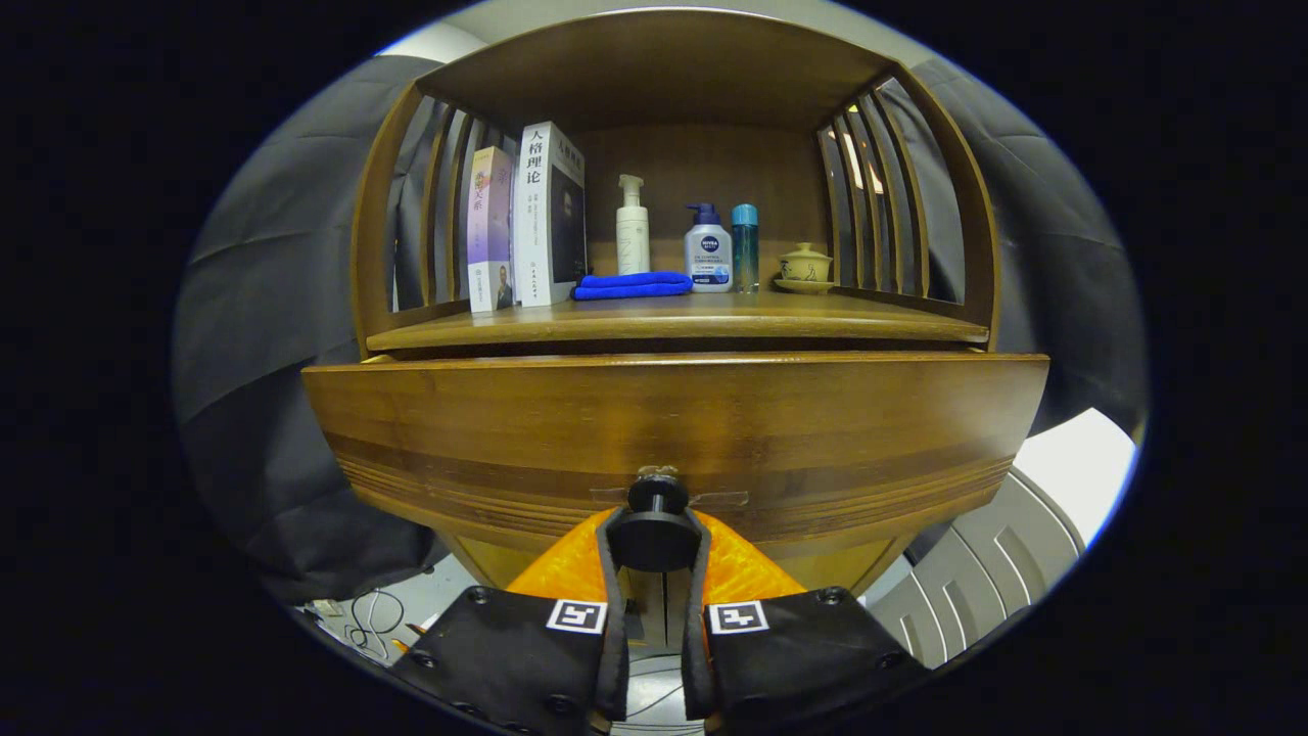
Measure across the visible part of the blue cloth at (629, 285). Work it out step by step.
True span ≈ 13.0 cm
Opposite edges: (576, 288), (692, 282)
Span in pixels = √((692 - 576)² + (288 - 282)²) = 116 px
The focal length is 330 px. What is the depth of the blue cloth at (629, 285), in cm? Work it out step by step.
Distance = focal length × true span / span in pixels = 330 × 13.0 / 116 = 37.0 cm
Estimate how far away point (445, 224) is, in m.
0.301
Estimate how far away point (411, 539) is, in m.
0.639
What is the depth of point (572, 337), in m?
0.199
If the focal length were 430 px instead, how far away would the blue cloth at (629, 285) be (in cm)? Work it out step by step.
Distance = focal length × true span / span in pixels = 430 × 13.0 / 116 = 48.2 cm
